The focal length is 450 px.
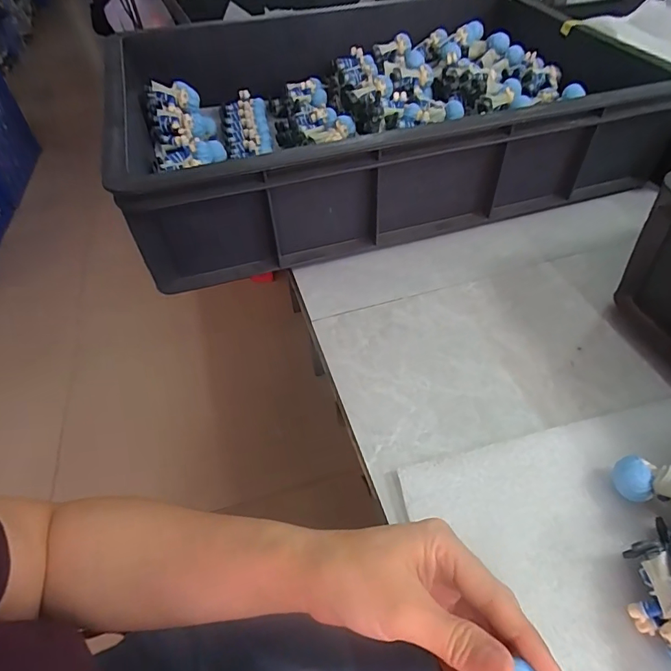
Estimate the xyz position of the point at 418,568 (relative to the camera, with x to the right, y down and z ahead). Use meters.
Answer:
(0.041, 0.114, 0.214)

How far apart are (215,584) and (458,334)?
27.8 centimetres

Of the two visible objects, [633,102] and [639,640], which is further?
[633,102]

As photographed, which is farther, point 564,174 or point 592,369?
point 564,174

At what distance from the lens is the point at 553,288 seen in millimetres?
440

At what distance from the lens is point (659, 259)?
0.36m

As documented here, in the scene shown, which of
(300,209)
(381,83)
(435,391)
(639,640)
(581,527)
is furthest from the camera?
(381,83)

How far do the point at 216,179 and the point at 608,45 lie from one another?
0.55m

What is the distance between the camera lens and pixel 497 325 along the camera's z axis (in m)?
0.41

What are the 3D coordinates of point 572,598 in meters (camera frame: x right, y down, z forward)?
(0.141, 0.156, 0.254)

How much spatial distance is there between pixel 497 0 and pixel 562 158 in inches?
15.66

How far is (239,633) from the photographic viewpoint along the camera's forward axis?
37.7 centimetres

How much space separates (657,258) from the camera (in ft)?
1.18

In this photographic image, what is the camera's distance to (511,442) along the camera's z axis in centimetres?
32.2

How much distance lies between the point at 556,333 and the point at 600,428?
0.343 feet

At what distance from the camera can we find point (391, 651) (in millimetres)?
360

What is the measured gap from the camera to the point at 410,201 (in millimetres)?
459

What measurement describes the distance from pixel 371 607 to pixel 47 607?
7.89 inches

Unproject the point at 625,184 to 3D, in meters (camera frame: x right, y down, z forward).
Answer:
(0.360, -0.186, 0.549)

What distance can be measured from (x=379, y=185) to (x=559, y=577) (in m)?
0.34

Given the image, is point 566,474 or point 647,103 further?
point 647,103

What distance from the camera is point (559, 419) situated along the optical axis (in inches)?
13.17

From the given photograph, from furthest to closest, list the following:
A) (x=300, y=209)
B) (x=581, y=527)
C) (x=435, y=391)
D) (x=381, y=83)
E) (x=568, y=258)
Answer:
(x=381, y=83), (x=568, y=258), (x=300, y=209), (x=435, y=391), (x=581, y=527)
